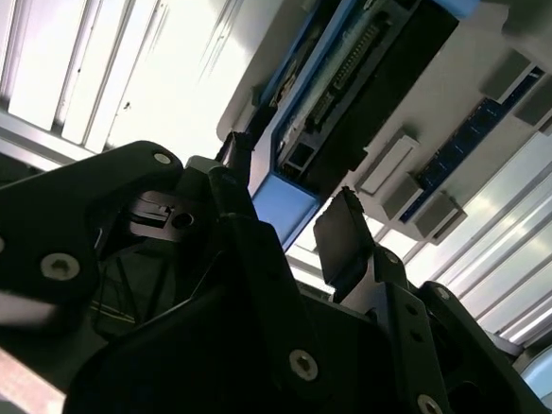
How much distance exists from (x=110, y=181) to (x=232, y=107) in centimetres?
19.8

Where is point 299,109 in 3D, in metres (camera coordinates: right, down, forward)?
(0.009, -0.037, 0.142)

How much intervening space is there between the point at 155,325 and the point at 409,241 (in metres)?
0.315

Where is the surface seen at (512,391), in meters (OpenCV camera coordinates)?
(0.055, 0.043, 0.087)

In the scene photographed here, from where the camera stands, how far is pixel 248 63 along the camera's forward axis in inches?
10.19

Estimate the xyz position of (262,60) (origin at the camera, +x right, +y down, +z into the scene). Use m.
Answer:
(-0.009, -0.100, 0.254)

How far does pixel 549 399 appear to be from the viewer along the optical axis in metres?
0.429

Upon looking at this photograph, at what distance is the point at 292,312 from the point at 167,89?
235 mm

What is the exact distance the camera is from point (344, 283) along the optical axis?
0.416ft

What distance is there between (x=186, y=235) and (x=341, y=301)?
53 mm

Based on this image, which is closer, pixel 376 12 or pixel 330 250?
pixel 376 12

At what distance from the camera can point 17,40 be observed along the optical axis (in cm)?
24.5

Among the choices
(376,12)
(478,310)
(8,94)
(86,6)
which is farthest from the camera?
(478,310)

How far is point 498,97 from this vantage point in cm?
24.6

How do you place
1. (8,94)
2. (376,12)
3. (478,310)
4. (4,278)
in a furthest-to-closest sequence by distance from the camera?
(478,310), (8,94), (376,12), (4,278)

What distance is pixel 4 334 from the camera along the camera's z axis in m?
0.057

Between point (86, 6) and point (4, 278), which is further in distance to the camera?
point (86, 6)

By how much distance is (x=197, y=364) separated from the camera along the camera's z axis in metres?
0.064

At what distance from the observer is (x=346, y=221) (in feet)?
0.454

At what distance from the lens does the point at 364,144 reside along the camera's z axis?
12.6 cm

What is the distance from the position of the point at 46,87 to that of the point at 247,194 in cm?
23.4

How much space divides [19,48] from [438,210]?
0.331m
